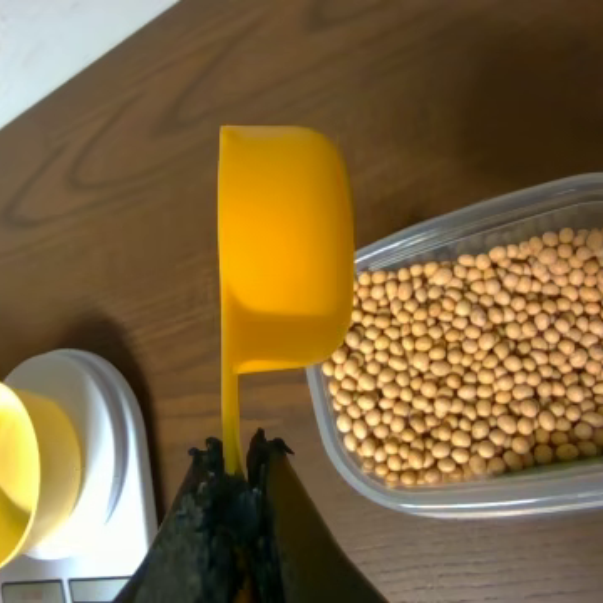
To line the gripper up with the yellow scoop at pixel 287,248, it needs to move 12 mm to the right.
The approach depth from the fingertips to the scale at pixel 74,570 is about 186 mm.
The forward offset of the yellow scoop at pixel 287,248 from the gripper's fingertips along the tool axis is 24 mm.
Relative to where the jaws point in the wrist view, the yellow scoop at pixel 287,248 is 37 mm up.
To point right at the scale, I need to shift 103 mm to the left and 250 mm down.
